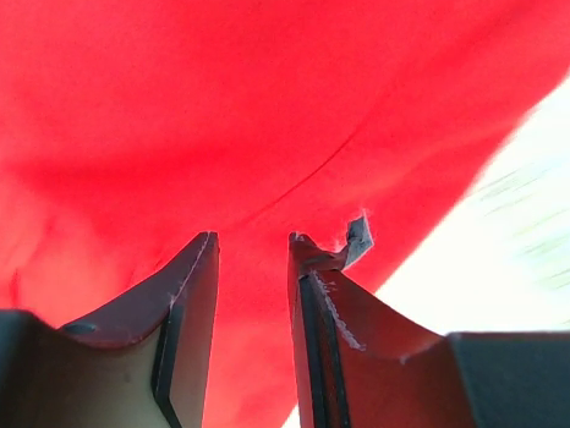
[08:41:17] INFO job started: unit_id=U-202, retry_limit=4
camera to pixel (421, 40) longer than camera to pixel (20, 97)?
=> Nope
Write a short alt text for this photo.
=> Dark gripper fingers over bright red fabric
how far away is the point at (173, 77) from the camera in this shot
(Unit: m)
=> 0.176
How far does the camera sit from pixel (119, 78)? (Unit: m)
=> 0.180
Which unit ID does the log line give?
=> The log line gives the unit ID as U-202.
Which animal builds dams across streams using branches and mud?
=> The beaver
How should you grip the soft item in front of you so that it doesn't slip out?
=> Pinch a raised fold of the fabric between your fingertips and lift it slowly.
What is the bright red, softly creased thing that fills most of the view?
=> A piece of red cloth
